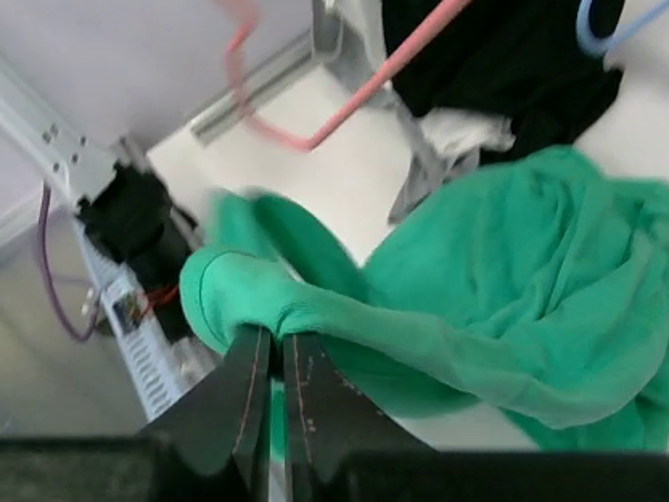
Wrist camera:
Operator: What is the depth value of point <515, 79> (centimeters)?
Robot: 56.2 cm.
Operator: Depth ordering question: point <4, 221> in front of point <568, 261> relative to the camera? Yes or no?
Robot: No.
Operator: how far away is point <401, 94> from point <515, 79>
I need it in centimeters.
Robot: 10.5 cm.
